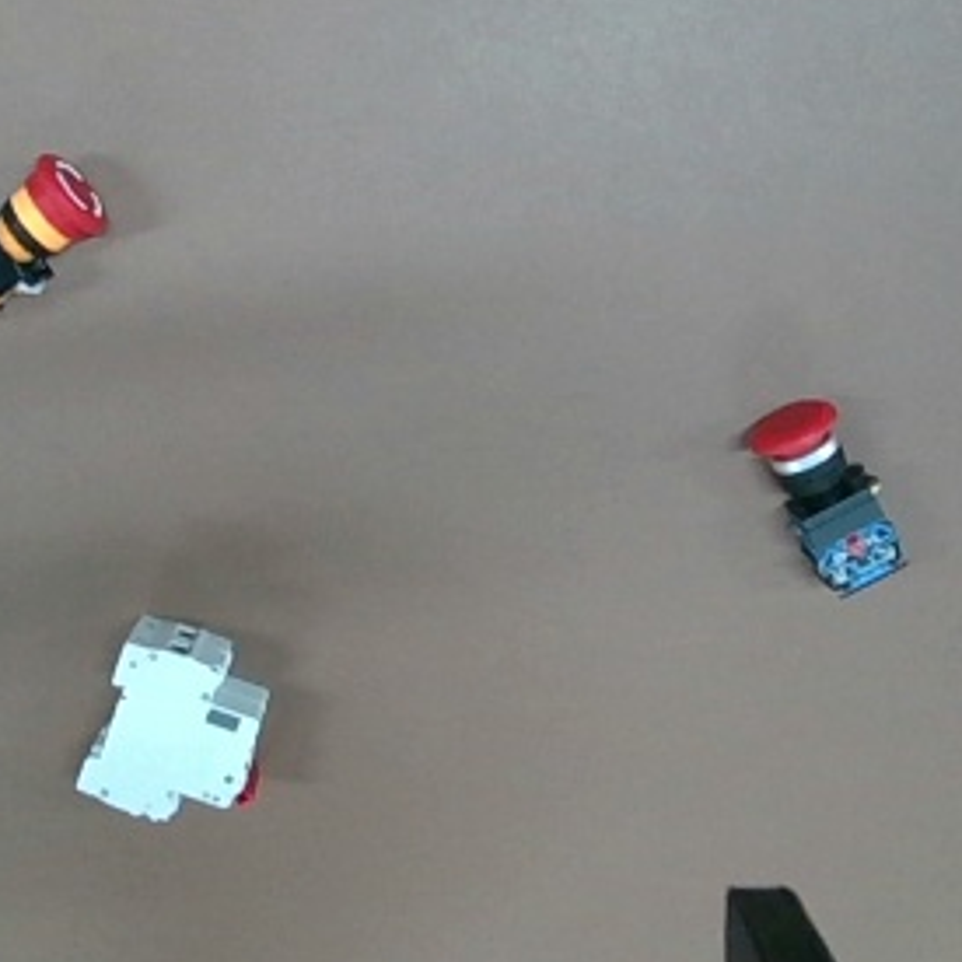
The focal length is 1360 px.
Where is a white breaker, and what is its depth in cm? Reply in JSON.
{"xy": [173, 722], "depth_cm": 57.6}
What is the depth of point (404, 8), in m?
0.550
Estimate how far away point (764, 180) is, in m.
0.562
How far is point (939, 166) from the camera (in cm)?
55.9
